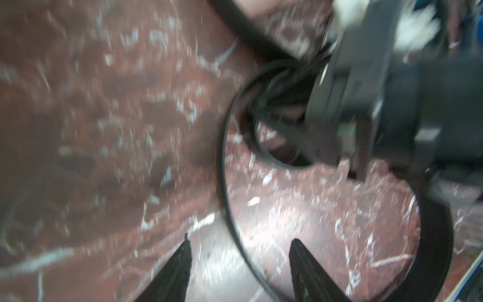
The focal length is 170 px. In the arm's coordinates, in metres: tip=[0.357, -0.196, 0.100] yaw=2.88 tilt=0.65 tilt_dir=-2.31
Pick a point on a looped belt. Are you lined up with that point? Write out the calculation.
Looped belt: at (436, 248)
Going straight down, the gripper lands at: (215, 210)
Gap right in the image ≈ 0.335 m
Gap up in the image ≈ -0.075 m
Image right, in the arm's axes = (cos(yaw), sin(yaw)) = (cos(2.88), sin(2.88)) = (-0.966, 0.259)
Image up, in the arm's axes = (-sin(yaw), cos(yaw)) = (-0.259, -0.966)
Move = gap right × image right + gap up × image up = 0.335 × (-0.966, 0.259) + (-0.075) × (-0.259, -0.966) = (-0.304, 0.159) m
Goal = tip + move = (0.357, -0.196) + (-0.304, 0.159) = (0.053, -0.037) m
Distance to move = √((-0.304)² + 0.159²) = 0.343 m
Lined up (within 0.02 m)? 0.343 ≥ 0.02, so no
